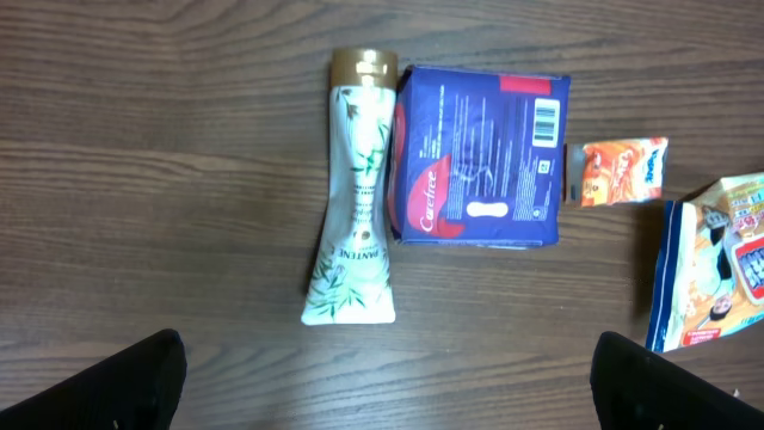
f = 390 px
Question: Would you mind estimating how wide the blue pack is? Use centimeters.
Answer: 12.1 cm

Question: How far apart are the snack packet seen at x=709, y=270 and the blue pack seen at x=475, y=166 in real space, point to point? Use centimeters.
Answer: 23.6 cm

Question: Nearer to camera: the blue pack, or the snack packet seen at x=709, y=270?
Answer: the blue pack

